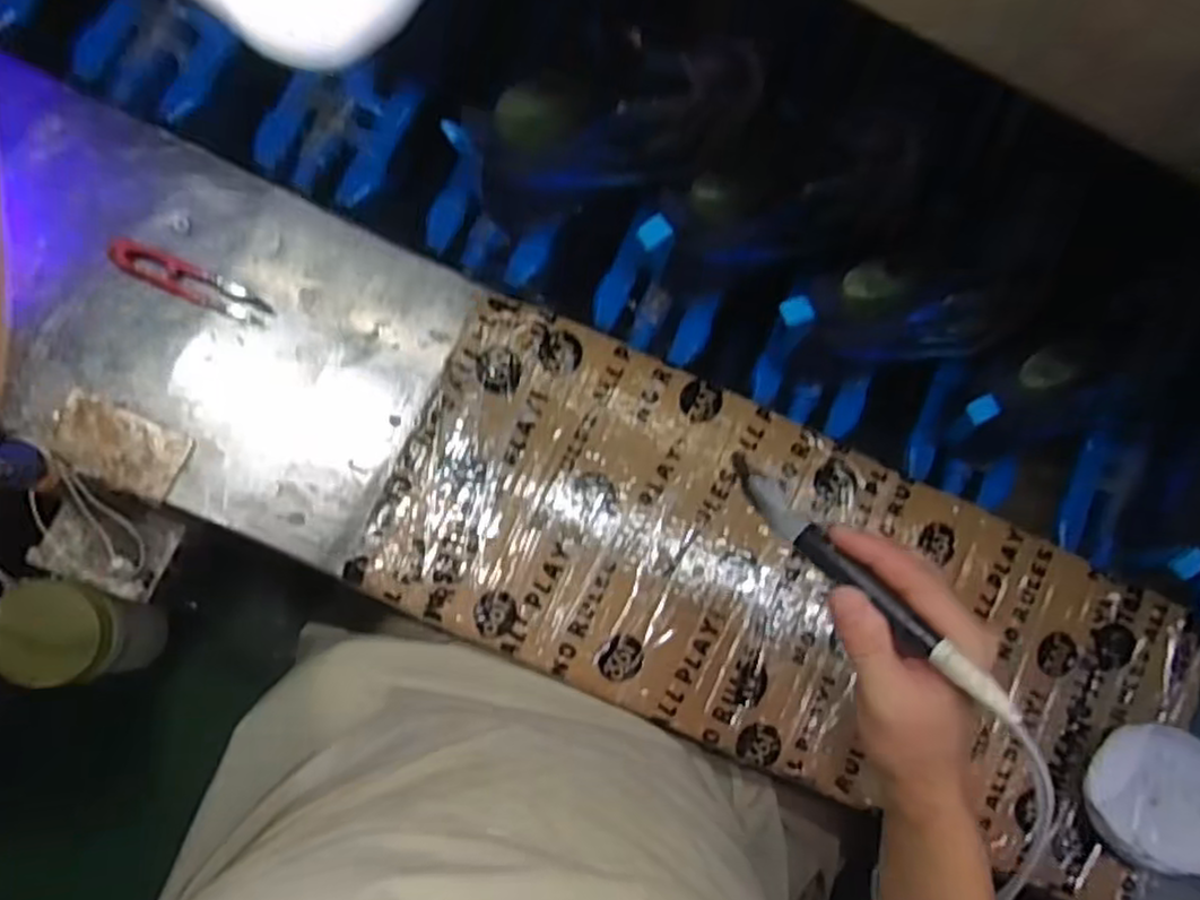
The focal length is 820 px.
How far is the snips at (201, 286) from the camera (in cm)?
56.7
